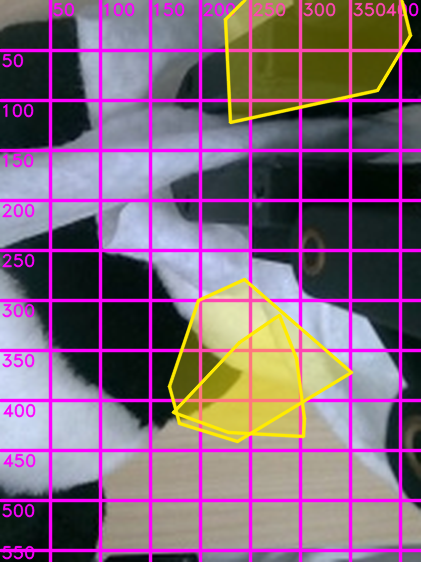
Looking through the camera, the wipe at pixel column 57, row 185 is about 3.3 in away.
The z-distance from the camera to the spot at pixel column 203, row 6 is 4.3 in.
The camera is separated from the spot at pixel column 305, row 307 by 4.1 in.
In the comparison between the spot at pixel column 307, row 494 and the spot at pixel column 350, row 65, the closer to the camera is the spot at pixel column 350, row 65.
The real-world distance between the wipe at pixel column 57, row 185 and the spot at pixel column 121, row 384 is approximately 2.9 in.
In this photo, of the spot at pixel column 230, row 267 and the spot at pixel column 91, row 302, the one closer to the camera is the spot at pixel column 230, row 267.
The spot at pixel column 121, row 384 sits 5.8 in from the camera.
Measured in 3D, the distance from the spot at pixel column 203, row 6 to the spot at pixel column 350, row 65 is 2.0 in.
